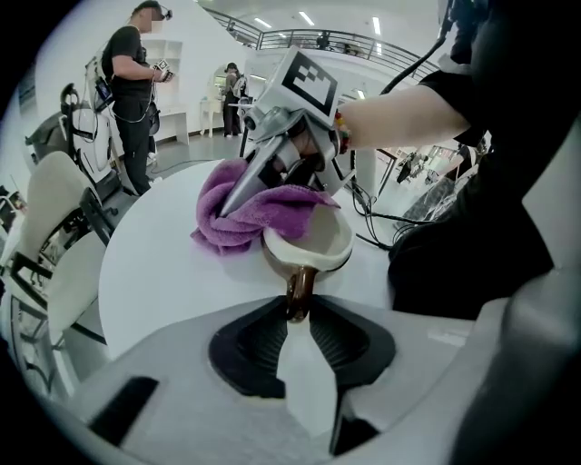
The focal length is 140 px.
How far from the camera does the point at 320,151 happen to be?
12.8cm

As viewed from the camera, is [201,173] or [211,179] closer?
[211,179]

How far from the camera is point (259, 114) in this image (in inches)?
4.65

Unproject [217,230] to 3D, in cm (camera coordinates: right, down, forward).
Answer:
(-7.4, 0.0, 12.2)

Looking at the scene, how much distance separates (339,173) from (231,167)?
0.441 feet

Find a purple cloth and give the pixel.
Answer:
(239, 218)

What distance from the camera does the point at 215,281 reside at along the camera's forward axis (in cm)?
13.9

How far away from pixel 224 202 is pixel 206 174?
0.644 feet

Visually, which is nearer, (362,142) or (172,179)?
(362,142)

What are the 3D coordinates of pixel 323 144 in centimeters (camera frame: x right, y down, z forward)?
(2.9, -8.5, 12.3)

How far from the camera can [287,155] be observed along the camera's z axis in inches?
4.82

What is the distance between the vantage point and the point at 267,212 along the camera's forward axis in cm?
10.9

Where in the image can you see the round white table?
(149, 268)

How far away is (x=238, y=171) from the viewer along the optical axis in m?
0.135

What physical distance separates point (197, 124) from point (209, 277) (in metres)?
3.608

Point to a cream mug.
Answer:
(314,243)

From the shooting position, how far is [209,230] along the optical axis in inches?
4.74

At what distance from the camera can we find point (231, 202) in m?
0.121

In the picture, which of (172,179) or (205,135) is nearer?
(172,179)
